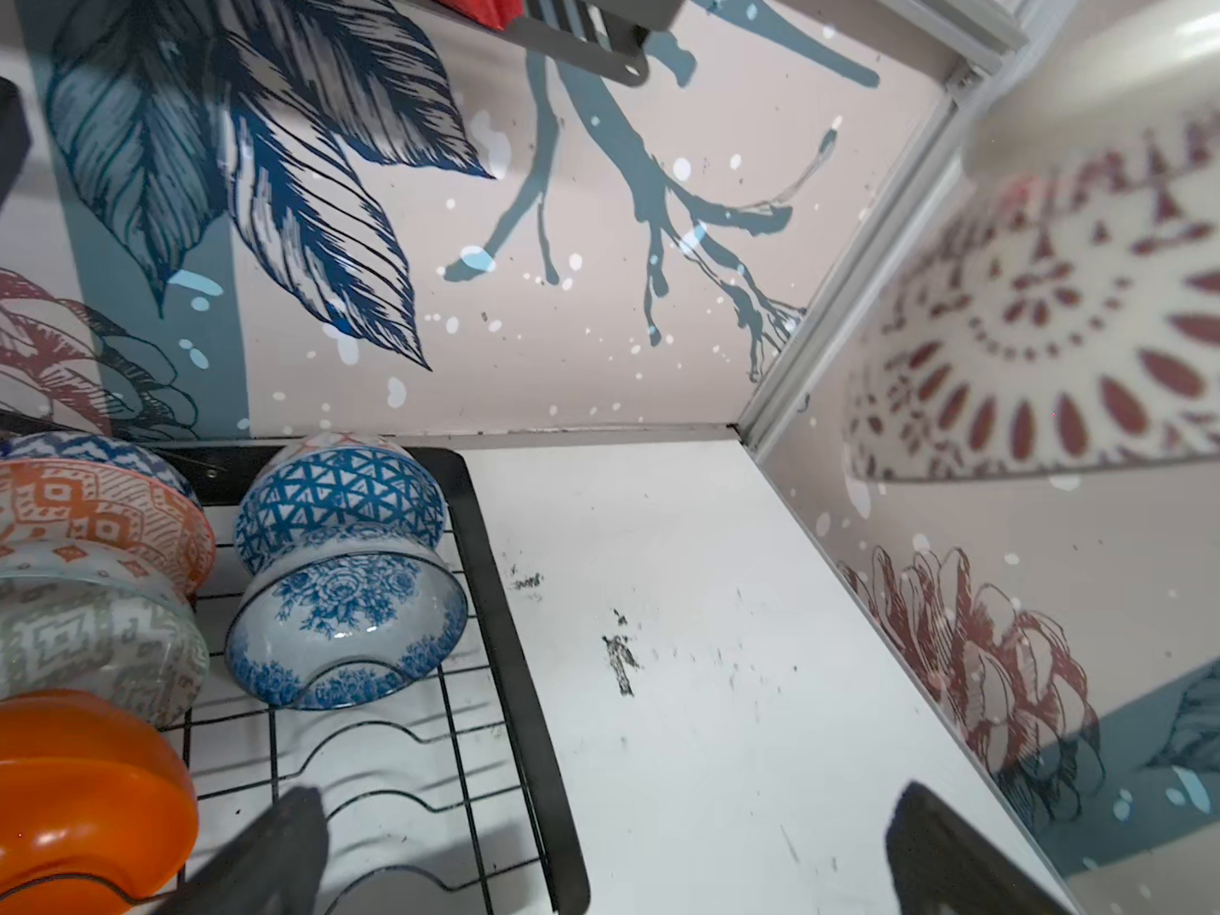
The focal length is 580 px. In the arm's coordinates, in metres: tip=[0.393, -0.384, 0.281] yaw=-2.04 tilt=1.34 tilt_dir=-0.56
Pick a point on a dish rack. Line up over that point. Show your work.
Dish rack: at (523, 694)
Going straight down, the gripper lands: below the picture
Offset right in the picture ≈ 0.034 m
Offset up in the picture ≈ 0.138 m
Picture right, in the arm's axes = (cos(yaw), sin(yaw)) = (cos(-2.04), sin(-2.04)) = (-0.452, -0.892)
Picture up, in the arm's axes = (-sin(yaw), cos(yaw)) = (0.892, -0.452)
Move = offset right · picture right + offset up · picture up = 0.034 · (-0.452, -0.892) + 0.138 · (0.892, -0.452) = (0.108, -0.093) m
Goal = tip + move = (0.393, -0.384) + (0.108, -0.093) = (0.501, -0.477) m
Distance to move = √(0.108² + (-0.093)²) = 0.143 m
Lined up to begin with (within 0.02 m)? 0.143 ≥ 0.02, so no
